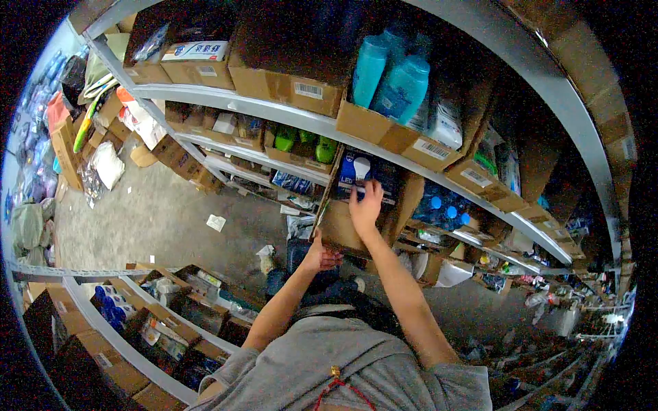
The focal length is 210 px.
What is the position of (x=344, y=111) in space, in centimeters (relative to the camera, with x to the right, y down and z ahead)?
(3.0, -15.2, 28.8)

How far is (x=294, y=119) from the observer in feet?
1.17

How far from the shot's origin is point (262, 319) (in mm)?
351

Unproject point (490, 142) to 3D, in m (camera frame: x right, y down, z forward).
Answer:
(0.344, -0.148, 0.316)

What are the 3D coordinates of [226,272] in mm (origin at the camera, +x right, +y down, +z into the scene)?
(-646, 389, 1252)

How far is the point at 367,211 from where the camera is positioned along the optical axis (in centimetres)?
45.0

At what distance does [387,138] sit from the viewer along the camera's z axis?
309mm

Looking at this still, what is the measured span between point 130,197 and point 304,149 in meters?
1.76

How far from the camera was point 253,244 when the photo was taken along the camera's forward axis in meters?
1.34

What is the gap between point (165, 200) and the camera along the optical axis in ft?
4.37

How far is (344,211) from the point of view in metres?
0.54

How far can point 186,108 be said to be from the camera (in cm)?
54.4

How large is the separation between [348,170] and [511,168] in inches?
16.33

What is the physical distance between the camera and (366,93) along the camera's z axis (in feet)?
0.82

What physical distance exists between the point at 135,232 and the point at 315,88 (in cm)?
190.0

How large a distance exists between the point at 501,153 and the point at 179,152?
1230 millimetres
